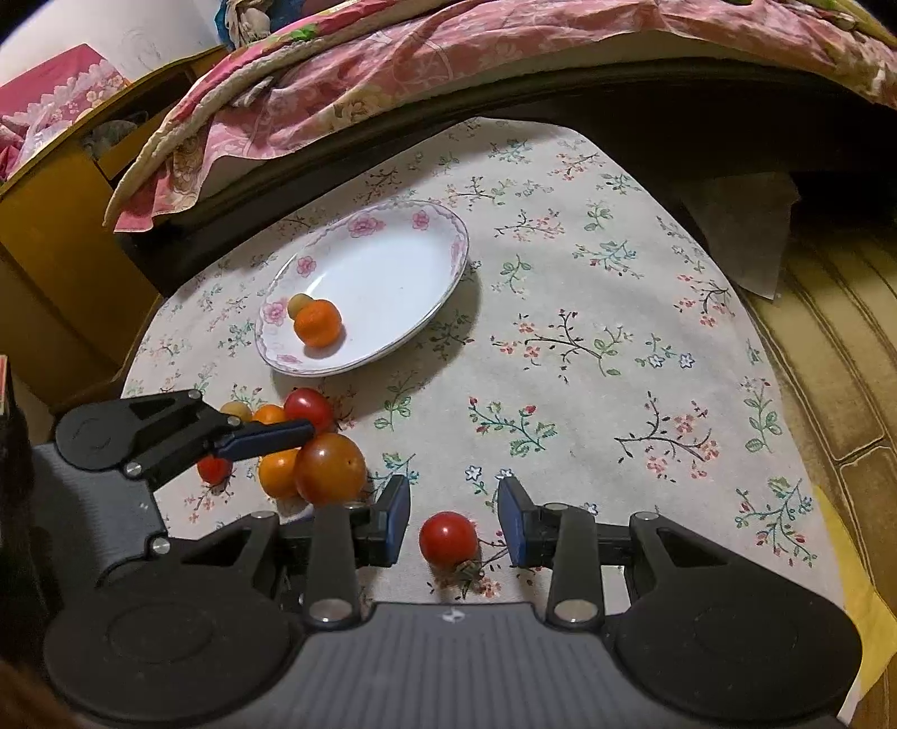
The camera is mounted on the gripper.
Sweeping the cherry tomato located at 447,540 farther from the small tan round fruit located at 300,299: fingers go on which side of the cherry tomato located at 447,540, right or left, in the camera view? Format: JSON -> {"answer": "left"}
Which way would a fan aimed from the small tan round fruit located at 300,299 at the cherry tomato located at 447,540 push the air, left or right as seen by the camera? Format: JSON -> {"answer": "right"}
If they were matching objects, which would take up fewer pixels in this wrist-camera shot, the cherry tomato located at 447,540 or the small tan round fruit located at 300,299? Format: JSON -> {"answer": "the small tan round fruit"}
